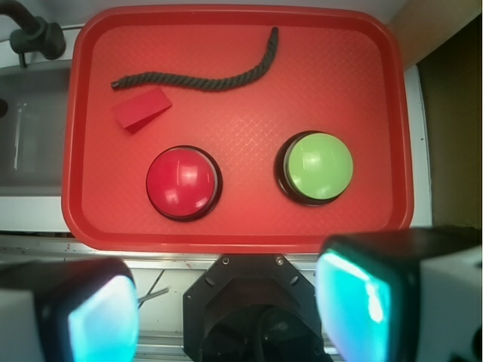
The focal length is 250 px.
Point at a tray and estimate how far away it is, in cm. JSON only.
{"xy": [241, 233], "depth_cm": 29.2}
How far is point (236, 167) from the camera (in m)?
0.298
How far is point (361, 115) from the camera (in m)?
0.305
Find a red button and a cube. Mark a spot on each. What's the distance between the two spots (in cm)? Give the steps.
Red button: pixel (183, 180), depth: about 26.7 cm
Cube: pixel (141, 108), depth: about 29.4 cm
Offset in the image plane: about 10.2 cm
Depth offset = 29.4 - 26.7 = 2.7 cm
Total distance = sqrt(offset in the image plane^2 + depth offset^2) = sqrt(10.2^2 + 2.7^2) = 10.6 cm
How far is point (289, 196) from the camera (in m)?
0.295
